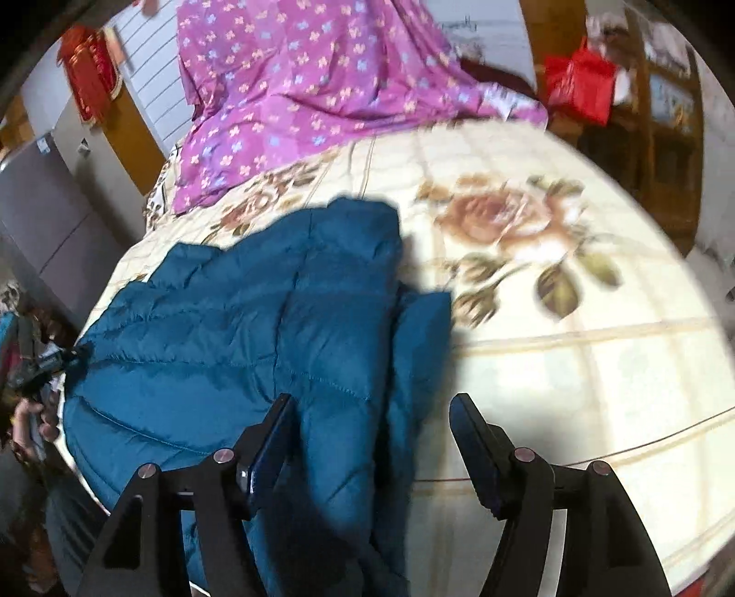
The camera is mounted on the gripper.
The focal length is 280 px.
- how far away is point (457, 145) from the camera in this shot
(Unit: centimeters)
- 45.8 cm
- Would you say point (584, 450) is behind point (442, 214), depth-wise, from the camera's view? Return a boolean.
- False
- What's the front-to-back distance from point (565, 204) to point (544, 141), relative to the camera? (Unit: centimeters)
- 13.5 cm
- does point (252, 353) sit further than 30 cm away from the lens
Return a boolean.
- False
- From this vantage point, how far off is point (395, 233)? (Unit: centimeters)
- 22.7 cm
